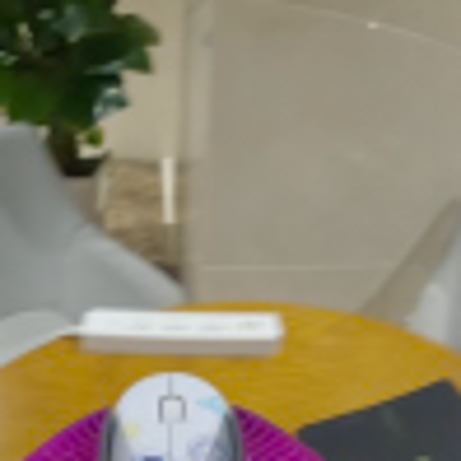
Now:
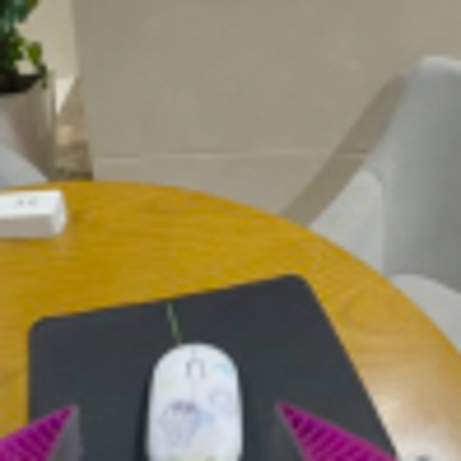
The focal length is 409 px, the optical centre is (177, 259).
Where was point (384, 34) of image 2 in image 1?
[449, 163]
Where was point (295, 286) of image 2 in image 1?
[448, 387]
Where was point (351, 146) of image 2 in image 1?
[413, 258]
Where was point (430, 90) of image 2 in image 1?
out of view
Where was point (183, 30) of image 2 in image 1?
[300, 155]
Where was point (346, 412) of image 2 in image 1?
out of view
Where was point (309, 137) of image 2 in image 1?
[382, 251]
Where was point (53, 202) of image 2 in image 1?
[271, 325]
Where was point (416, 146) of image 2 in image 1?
out of view
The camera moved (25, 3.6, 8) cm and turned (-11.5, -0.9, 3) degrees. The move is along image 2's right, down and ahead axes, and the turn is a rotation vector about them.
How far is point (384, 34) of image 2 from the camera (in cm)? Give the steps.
Same point in image 1: (449, 163)
Lens distortion: too large to triangulate
Depth: about 70.0 cm
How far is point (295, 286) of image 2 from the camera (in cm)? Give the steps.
Same point in image 1: (448, 387)
Lens distortion: too large to triangulate
Depth: about 34.7 cm
